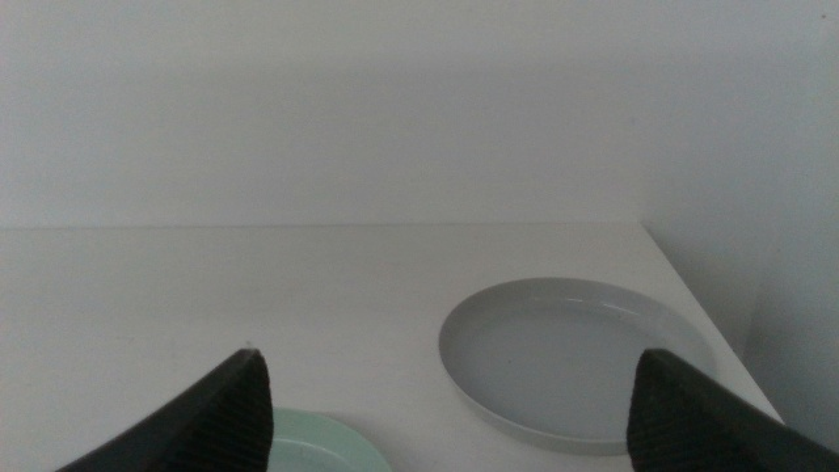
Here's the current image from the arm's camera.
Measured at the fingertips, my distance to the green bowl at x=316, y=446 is 25.5cm.
